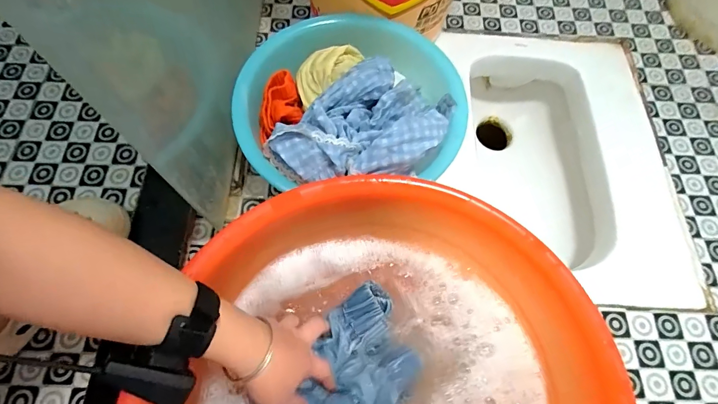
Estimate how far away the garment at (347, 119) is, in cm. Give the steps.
Edge pixels: (275, 123), (449, 123)
Real size ≈ 21.3 cm
Size in pixels = 449 − 275 = 174 px
Focal length ≈ 370 px
Depth = focal length × real size / size in pixels = 370 × 21.3 / 174 = 45.3 cm
